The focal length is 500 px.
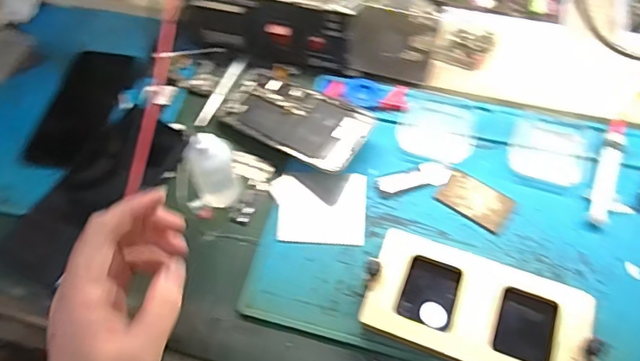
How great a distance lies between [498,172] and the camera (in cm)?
43.8

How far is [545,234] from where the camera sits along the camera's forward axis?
1.346 feet

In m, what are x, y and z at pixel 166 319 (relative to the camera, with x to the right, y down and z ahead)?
(-0.092, 0.083, 0.299)

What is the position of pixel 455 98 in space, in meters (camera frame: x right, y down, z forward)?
(0.131, -0.079, 0.482)

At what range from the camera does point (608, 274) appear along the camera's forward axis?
0.393 meters

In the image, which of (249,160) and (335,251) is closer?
(335,251)

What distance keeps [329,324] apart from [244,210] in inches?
4.80

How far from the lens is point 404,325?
36.2 centimetres

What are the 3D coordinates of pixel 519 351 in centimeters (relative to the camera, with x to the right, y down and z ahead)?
(13.9, 11.9, 34.7)

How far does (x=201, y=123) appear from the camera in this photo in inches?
18.94

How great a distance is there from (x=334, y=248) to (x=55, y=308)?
20.7 cm

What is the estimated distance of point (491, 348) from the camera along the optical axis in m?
0.349

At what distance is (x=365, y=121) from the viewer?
44.4 centimetres

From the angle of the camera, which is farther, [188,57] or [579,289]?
[188,57]

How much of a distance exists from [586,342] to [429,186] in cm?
16.6

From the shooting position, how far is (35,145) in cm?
48.2

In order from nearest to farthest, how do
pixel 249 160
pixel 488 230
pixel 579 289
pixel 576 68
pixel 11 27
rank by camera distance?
pixel 579 289 < pixel 488 230 < pixel 249 160 < pixel 576 68 < pixel 11 27

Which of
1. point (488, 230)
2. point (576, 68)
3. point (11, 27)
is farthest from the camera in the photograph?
point (11, 27)

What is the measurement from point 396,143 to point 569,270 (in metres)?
0.175

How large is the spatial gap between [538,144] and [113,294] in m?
0.365

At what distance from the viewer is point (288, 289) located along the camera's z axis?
394 mm

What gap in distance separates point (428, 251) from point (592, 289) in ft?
0.423

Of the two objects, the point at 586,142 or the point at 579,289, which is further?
the point at 586,142
